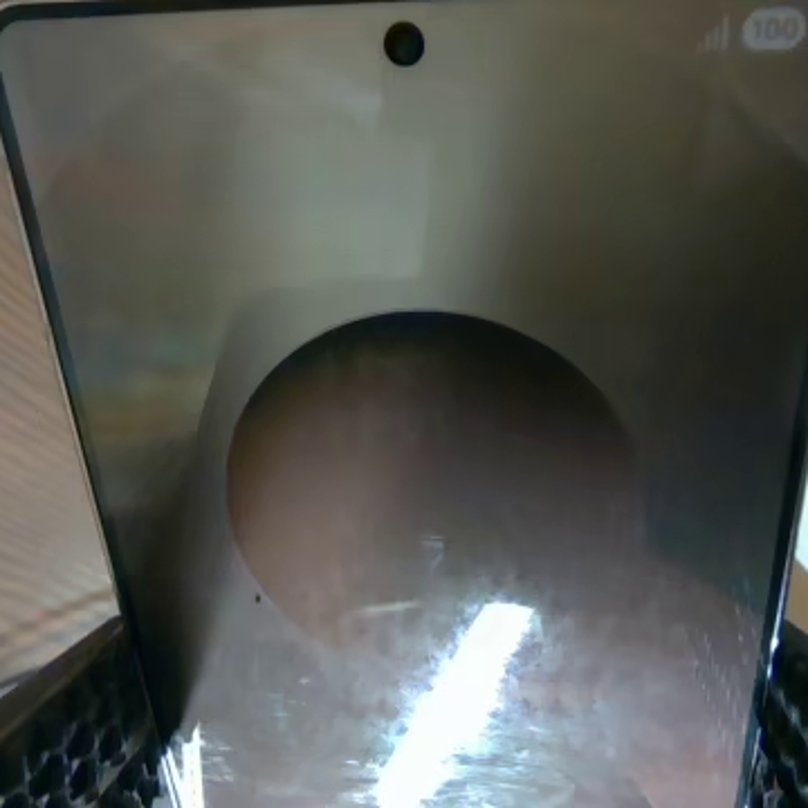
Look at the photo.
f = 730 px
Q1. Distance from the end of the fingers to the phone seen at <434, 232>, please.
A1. 56 millimeters, roughly.

